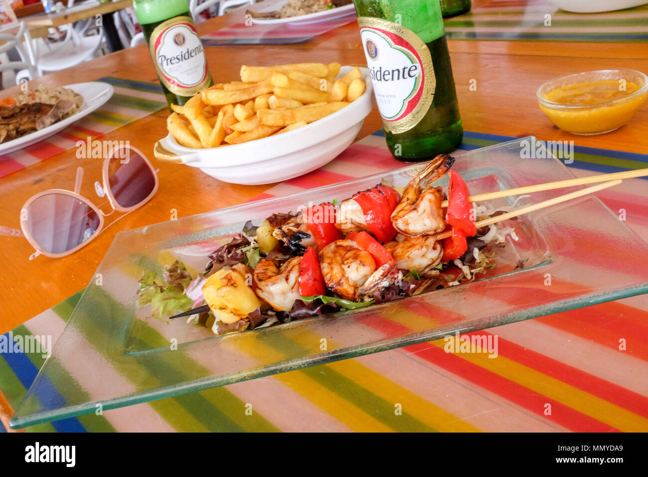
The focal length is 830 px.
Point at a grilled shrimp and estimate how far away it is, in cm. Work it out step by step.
Pixel: (422, 201)
Edges: (408, 236), (442, 154)
Span in pixels = sqrt((442 - 408)**2 + (236 - 154)**2) = 89 px
Physical span ~ 6.0 cm
Distance from the camera = focal length * physical span / span in pixels = 830 * 6.0 / 89 = 56.0 cm
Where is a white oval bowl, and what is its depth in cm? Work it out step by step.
Pixel: (281, 146)
Edges: (184, 163), (371, 111)
Span in pixels = sqrt((371 - 184)**2 + (163 - 111)**2) = 194 px
Physical span ~ 16.3 cm
Distance from the camera = focal length * physical span / span in pixels = 830 * 16.3 / 194 = 69.7 cm
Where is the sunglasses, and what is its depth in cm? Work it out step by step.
Pixel: (77, 211)
Edges: (28, 240), (151, 165)
Span in pixels = sqrt((151 - 28)**2 + (240 - 165)**2) = 144 px
Physical span ~ 12.9 cm
Distance from the camera = focal length * physical span / span in pixels = 830 * 12.9 / 144 = 74.4 cm
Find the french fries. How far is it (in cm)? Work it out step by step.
Pixel: (263, 104)
Edges: (168, 129), (361, 79)
Span in pixels = sqrt((361 - 168)**2 + (129 - 79)**2) = 199 px
Physical span ~ 17.2 cm
Distance from the camera = focal length * physical span / span in pixels = 830 * 17.2 / 199 = 71.7 cm
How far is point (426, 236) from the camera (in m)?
0.551
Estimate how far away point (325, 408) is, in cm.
51.4
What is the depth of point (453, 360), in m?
0.519
